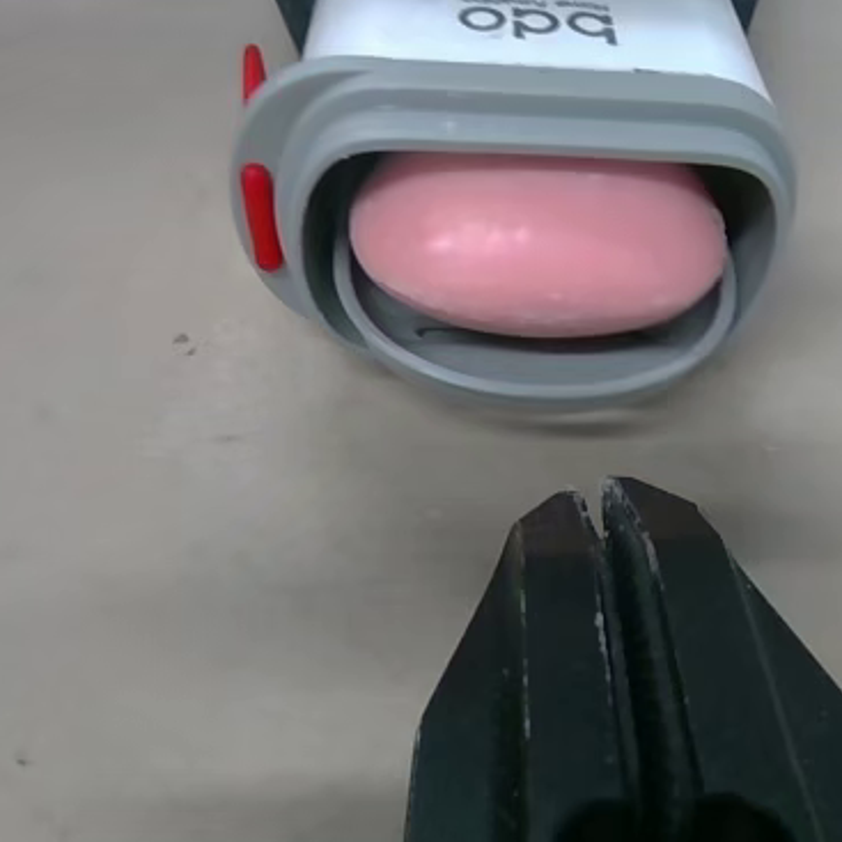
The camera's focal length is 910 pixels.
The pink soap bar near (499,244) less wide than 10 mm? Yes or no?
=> no
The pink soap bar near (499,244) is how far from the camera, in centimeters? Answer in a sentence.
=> The camera sees the pink soap bar near (499,244) at a depth of 11.2 cm.
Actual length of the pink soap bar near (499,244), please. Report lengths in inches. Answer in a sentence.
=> The real-world length of the pink soap bar near (499,244) comes to approximately 1.9 in.
